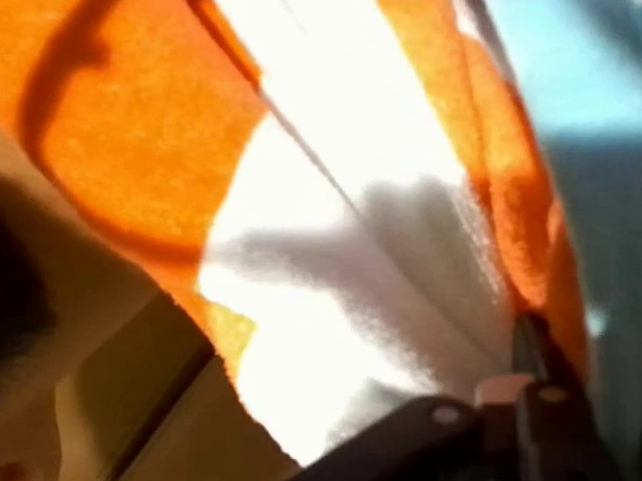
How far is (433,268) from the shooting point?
168 millimetres

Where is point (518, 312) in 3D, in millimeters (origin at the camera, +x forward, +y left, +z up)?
(163, -43, -16)

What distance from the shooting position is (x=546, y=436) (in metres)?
0.107

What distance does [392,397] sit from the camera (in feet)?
0.539

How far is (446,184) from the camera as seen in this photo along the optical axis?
171 millimetres

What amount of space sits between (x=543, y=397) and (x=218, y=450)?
670 millimetres

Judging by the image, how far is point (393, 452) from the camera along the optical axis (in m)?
0.108

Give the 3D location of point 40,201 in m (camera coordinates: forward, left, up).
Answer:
(0.280, 0.095, 0.013)

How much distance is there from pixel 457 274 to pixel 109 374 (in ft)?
2.177

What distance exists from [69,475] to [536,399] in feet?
2.197

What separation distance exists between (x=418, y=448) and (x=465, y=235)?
2.74 inches

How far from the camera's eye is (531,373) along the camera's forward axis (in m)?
0.142

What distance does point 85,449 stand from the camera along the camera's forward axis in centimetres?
72.8

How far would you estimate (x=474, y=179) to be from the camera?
0.558 ft

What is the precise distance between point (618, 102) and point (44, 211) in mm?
200

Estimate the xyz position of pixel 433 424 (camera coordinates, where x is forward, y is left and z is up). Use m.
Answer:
(0.115, -0.017, -0.028)

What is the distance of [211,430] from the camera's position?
762 mm
